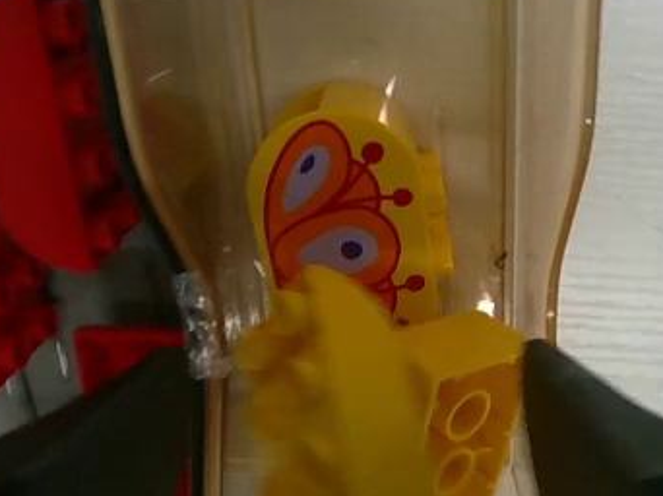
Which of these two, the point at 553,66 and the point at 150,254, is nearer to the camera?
the point at 553,66

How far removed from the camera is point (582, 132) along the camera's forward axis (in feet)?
0.625

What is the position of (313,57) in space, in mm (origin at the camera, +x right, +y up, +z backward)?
(-4, 47, -190)

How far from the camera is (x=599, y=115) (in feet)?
0.618

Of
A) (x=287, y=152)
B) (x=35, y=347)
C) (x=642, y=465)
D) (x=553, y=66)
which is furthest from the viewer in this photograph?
(x=35, y=347)

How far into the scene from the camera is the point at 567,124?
0.190 m

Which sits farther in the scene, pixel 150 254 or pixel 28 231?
pixel 150 254

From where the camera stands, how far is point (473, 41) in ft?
0.605

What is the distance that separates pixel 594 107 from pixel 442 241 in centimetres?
5.4

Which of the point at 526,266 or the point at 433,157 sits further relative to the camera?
the point at 526,266

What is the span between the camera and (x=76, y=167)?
0.567 ft

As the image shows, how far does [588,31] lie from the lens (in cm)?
18.1

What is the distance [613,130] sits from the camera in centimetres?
19.0

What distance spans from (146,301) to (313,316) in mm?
77

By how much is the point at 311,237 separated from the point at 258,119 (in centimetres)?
4.2

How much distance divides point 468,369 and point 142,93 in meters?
0.083

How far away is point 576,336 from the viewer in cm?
21.3

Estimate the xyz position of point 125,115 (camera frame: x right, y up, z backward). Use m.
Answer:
(-0.034, 0.022, -0.131)

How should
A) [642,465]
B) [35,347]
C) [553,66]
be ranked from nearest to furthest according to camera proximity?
[642,465], [553,66], [35,347]

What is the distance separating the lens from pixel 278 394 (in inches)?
6.25

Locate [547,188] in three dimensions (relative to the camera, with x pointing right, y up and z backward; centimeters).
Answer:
(5.6, 1.5, -19.7)

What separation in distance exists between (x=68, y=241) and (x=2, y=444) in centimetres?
8.6
